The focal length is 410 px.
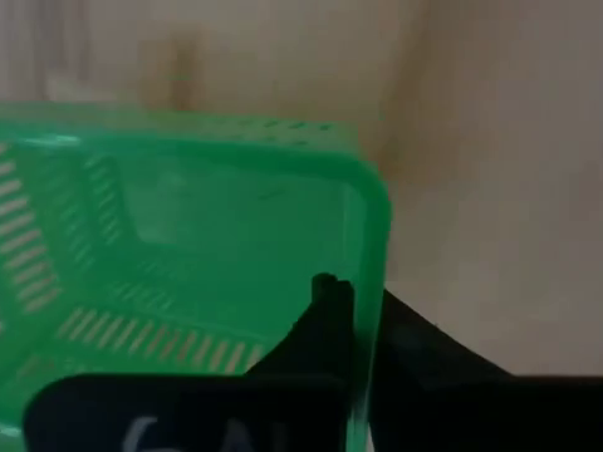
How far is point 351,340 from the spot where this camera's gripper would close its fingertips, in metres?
0.036

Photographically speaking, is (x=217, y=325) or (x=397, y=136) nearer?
(x=397, y=136)

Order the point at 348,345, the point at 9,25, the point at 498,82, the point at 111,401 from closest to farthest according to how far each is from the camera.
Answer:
1. the point at 111,401
2. the point at 348,345
3. the point at 498,82
4. the point at 9,25

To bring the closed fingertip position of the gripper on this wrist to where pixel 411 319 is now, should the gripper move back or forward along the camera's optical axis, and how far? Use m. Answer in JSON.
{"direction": "back", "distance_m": 0.030}

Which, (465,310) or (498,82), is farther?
(465,310)

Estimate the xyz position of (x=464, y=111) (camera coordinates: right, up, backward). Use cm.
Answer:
(5.2, 3.7, -12.7)

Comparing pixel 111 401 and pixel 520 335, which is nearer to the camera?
pixel 111 401

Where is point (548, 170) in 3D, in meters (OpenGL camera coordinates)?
(0.080, 0.018, -0.128)

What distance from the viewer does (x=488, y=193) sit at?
0.135 m

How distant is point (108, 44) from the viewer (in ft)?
0.469

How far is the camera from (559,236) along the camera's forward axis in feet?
0.445

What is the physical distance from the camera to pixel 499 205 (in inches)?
5.35

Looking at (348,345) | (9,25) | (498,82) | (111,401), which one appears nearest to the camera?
(111,401)

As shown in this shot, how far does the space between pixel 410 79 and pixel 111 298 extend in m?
0.147

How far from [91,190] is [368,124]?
0.110 meters

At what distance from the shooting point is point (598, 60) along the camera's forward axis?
4.46 inches

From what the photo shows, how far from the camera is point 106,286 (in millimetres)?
177

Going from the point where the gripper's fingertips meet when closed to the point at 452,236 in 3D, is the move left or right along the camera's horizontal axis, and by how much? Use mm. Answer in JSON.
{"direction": "right", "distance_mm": 39}

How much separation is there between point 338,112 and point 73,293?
0.436 ft

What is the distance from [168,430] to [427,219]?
12.4 cm

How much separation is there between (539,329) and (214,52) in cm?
15.6

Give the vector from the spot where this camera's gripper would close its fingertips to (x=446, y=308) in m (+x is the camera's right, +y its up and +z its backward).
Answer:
(0.041, -0.012, -0.047)

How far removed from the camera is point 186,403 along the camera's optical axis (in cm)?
3.4

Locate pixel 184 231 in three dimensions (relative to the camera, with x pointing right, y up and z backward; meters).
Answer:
(-0.046, -0.002, -0.164)

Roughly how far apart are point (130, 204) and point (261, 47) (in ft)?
0.264

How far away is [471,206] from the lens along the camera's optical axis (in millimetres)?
138

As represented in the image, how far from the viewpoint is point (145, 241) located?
0.557 ft
